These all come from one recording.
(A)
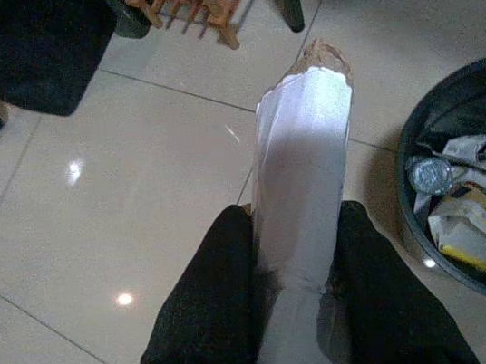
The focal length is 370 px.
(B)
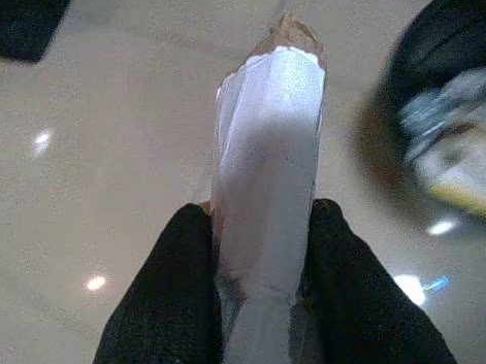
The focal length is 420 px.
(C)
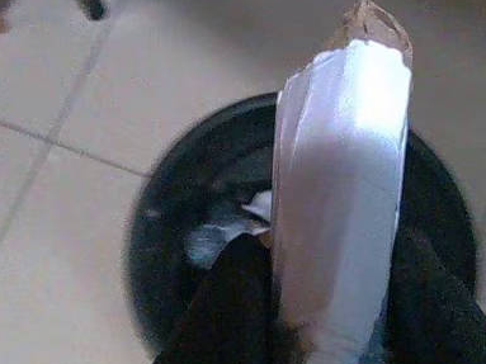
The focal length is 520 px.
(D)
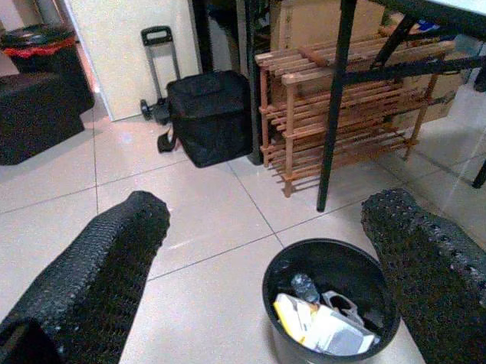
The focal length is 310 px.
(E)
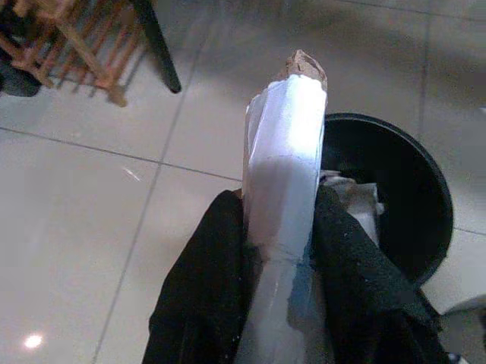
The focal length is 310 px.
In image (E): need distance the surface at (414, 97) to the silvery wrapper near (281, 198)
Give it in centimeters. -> Estimated: 79 centimeters.
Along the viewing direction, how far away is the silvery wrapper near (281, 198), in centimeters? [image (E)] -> Depth: 7 centimeters.
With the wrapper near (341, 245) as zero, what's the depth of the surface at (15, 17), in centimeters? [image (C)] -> Looks like 64 centimeters.
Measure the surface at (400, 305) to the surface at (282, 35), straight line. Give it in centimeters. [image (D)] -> About 107 centimeters.
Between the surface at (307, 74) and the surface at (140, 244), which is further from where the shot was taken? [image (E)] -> Looks like the surface at (140, 244).
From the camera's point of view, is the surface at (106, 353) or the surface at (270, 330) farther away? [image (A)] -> Looks like the surface at (106, 353).
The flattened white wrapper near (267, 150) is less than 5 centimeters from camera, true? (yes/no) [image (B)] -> No
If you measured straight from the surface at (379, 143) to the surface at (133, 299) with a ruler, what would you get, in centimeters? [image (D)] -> Around 128 centimeters.
